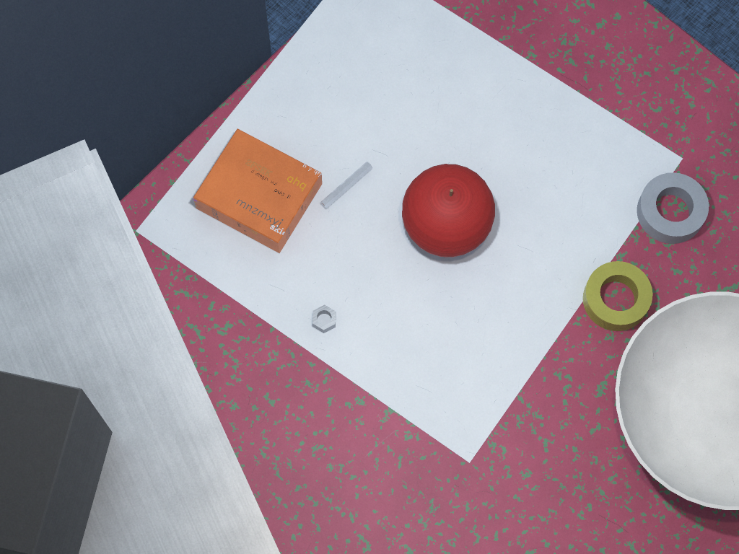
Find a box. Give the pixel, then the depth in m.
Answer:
(258, 190), 1.308 m

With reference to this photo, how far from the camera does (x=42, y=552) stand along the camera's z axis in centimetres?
69.5

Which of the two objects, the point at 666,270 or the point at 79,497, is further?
the point at 666,270

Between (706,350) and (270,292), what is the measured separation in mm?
369

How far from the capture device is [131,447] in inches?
31.10

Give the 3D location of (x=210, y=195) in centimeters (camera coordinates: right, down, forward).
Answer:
(-13.5, -6.9, 130.7)

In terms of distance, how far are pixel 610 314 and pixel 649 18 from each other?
29.1cm

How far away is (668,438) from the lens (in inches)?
49.88

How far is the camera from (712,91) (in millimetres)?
1371

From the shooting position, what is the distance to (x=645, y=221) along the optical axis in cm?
131.4

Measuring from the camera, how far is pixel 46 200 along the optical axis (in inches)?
32.75

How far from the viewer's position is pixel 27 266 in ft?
2.69

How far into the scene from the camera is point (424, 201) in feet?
4.15

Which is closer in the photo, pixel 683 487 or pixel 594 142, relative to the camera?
pixel 683 487

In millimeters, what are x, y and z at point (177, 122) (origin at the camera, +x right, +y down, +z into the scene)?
(-279, -225, 2243)

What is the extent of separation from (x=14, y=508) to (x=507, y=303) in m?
0.69

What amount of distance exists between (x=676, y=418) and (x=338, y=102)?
15.79 inches

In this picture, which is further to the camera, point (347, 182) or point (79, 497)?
point (347, 182)
